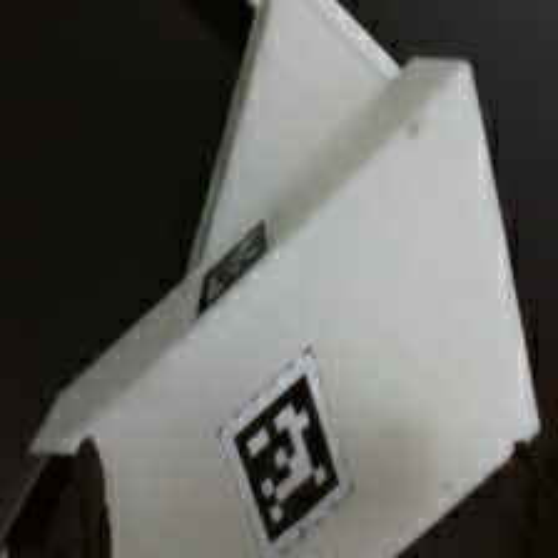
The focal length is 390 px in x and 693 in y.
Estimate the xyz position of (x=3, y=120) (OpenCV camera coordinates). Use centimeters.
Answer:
(-16.4, -5.1, 23.0)

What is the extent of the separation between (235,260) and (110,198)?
169mm

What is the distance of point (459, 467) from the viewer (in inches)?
4.03

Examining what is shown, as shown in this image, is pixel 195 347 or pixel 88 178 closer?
pixel 195 347

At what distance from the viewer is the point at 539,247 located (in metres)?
0.278

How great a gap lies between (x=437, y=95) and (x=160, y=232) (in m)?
0.200

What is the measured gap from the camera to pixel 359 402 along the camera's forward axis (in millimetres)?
97

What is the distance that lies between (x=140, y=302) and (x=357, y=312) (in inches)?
7.81

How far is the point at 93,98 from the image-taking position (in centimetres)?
23.4

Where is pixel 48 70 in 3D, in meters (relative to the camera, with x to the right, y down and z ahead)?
(-0.136, -0.066, 0.228)

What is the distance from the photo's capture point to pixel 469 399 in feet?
0.326

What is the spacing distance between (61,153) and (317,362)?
20.8cm

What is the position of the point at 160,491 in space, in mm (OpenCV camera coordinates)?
(-30, 30, 96)

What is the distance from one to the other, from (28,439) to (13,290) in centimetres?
6.0

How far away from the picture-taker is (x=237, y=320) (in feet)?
0.297

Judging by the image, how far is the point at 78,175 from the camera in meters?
0.240

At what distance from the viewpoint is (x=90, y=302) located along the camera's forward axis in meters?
0.255

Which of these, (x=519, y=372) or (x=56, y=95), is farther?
(x=56, y=95)

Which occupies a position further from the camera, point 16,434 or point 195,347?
point 16,434

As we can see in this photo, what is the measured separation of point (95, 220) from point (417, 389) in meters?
0.214

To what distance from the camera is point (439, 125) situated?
8.7 centimetres
